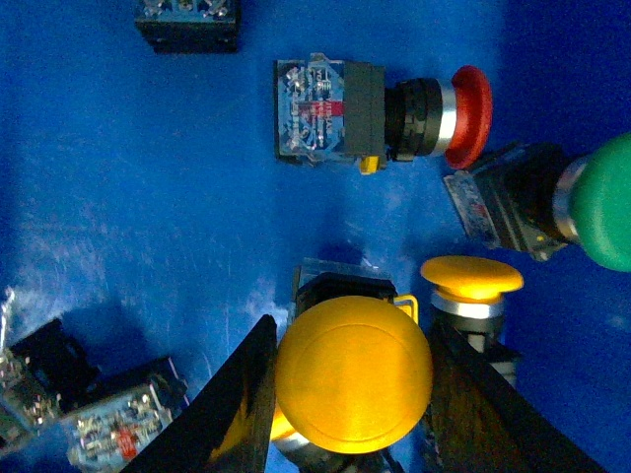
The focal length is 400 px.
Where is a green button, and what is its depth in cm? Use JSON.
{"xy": [603, 202], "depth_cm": 10.0}
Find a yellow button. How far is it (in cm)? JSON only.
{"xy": [352, 378], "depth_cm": 8.5}
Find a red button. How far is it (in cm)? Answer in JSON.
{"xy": [380, 109], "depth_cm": 13.6}
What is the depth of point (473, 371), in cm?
7.6
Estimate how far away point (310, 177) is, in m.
0.166
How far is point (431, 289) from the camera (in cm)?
17.6
